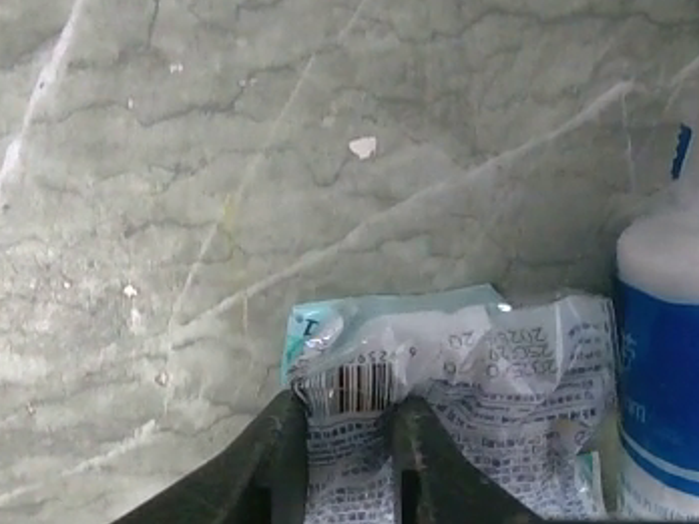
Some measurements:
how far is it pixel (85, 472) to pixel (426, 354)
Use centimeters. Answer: Close to 7 centimeters.
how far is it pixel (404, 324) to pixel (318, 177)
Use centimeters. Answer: Close to 3 centimeters.
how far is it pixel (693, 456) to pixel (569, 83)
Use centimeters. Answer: Close to 7 centimeters.
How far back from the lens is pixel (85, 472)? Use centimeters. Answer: Approximately 15 centimeters.
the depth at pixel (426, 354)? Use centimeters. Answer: Somewhere near 14 centimeters.
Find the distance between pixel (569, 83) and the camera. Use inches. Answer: Roughly 5 inches.
